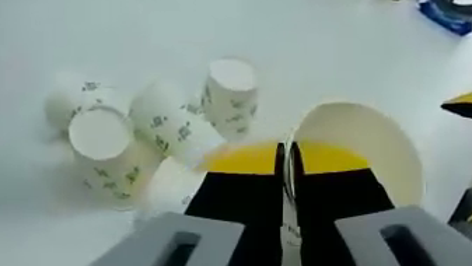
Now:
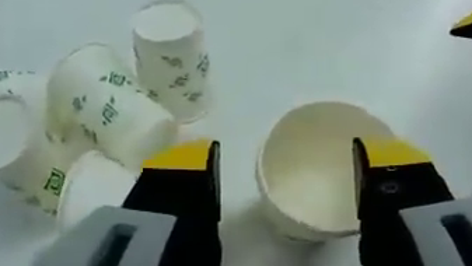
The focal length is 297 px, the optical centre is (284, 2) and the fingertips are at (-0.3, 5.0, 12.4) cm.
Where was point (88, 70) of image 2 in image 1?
[171, 99]
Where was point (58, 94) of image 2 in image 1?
[142, 111]
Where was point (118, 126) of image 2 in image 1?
[188, 143]
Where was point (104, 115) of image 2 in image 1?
[180, 133]
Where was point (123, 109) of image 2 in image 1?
[194, 132]
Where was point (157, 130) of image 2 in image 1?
[216, 151]
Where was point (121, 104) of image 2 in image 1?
[193, 127]
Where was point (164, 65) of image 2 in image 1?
[229, 105]
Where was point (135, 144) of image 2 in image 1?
[197, 157]
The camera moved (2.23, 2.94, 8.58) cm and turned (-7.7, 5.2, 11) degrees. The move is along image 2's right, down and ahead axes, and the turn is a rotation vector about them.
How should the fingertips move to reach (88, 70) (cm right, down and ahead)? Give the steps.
Same point in image 1: (171, 99)
Lens distortion: too large to triangulate
Depth by eye ≈ 16.9 cm
Right of the camera ≈ -13.5 cm
Down from the camera ≈ 4.7 cm
Offset = (right, down, depth) − fingertips = (-13.5, 4.7, 16.9) − (-0.3, 5.0, 12.4) = (-13.2, -0.3, 4.5) cm
If I closed now, would that point be between the fingertips? no
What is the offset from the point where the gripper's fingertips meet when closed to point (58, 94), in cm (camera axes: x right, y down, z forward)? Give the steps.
Same point in image 1: (142, 111)
Lens distortion: too large to triangulate
Depth by eye ≈ 15.7 cm
Right of the camera ≈ -16.0 cm
Down from the camera ≈ 6.5 cm
Offset = (right, down, depth) − fingertips = (-16.0, 6.5, 15.7) − (-0.3, 5.0, 12.4) = (-15.7, 1.5, 3.3) cm
If I closed now, would that point be between the fingertips? no
